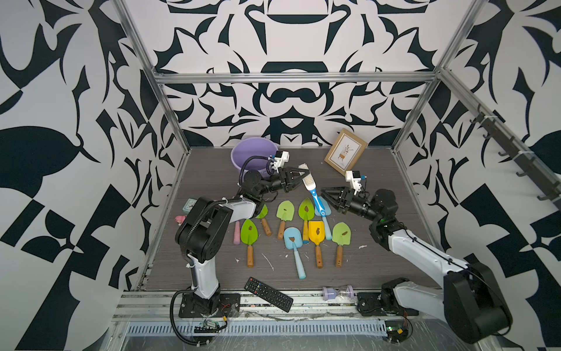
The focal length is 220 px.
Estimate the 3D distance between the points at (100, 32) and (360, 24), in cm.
86.0
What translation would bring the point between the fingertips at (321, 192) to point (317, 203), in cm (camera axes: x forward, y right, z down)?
-0.7, -1.5, 3.8
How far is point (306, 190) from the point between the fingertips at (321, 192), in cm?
5.2
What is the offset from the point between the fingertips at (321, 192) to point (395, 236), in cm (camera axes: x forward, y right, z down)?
-15.9, 17.1, 10.5
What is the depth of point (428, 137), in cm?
101.2
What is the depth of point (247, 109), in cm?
109.4
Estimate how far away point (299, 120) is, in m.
1.141
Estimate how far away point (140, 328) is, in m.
0.716
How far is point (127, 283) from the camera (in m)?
0.804
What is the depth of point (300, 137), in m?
1.222
